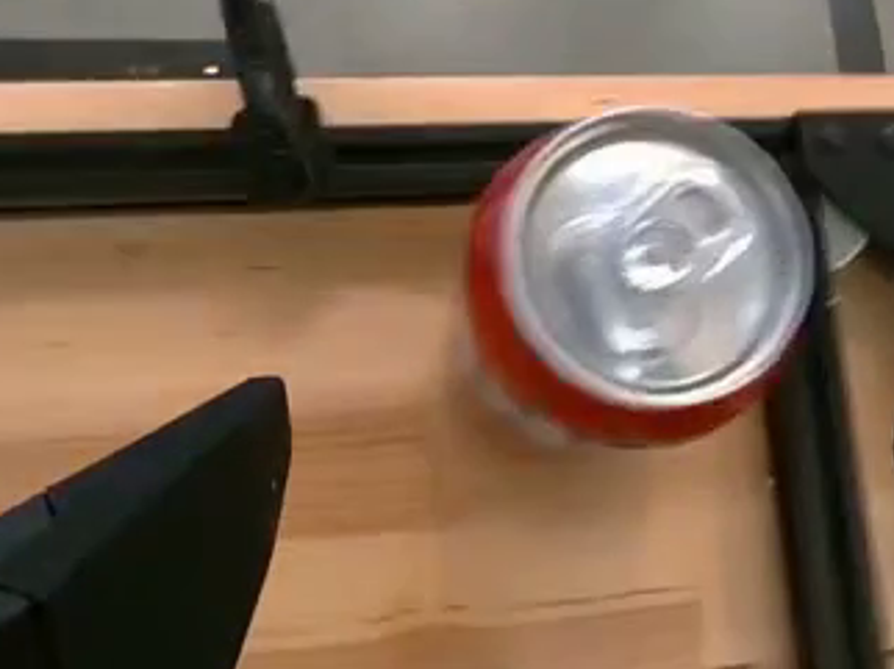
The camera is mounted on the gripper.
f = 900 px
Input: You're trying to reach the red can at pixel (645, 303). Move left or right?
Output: Right
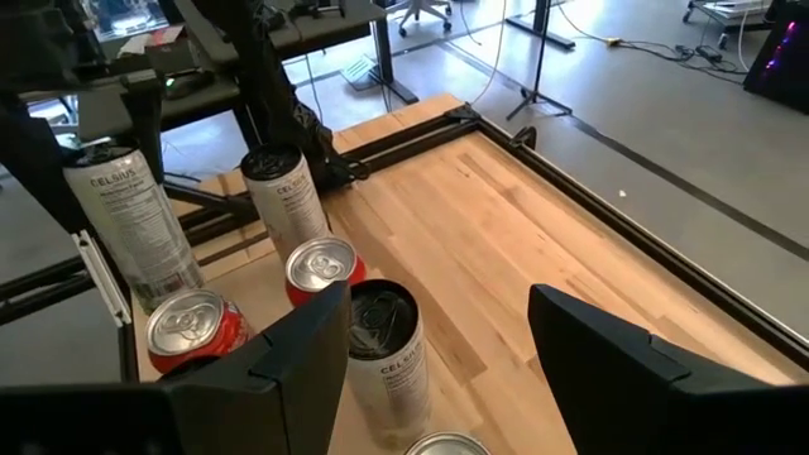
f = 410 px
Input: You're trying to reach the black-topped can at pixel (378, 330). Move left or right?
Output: Left
